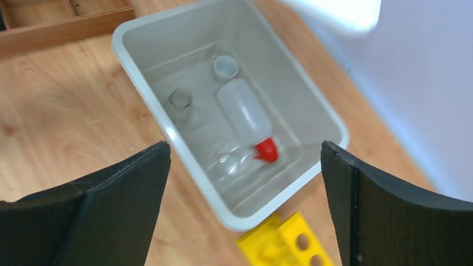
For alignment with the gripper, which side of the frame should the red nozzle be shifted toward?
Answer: left
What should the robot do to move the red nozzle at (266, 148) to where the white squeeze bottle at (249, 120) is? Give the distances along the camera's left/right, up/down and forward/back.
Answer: left by 28 millimeters; up by 46 millimeters; forward by 5 millimeters
